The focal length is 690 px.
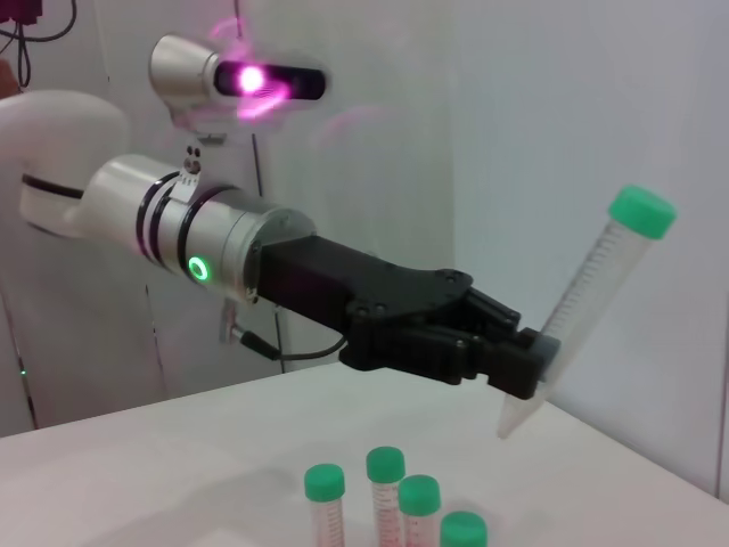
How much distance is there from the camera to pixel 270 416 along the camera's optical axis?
0.706 metres

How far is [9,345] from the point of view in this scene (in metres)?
1.991

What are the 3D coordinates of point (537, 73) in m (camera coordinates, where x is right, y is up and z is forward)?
(0.153, 0.187, 0.643)

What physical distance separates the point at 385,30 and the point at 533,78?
2.032 ft

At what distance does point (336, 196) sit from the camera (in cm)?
153.1

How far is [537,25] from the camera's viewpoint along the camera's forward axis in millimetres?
630

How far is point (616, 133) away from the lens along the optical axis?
572 mm

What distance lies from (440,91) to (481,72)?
376mm

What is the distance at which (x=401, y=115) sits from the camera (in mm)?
1208

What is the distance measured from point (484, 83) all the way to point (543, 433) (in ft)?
1.165

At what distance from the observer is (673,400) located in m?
0.571

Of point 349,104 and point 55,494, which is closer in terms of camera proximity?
point 55,494

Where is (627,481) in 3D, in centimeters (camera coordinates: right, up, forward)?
(20.1, -16.2, 54.9)

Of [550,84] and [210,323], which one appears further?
[210,323]

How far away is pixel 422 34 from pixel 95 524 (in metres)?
0.856

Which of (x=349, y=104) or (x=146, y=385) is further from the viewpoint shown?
(x=146, y=385)

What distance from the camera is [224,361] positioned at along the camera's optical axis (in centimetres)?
210.2
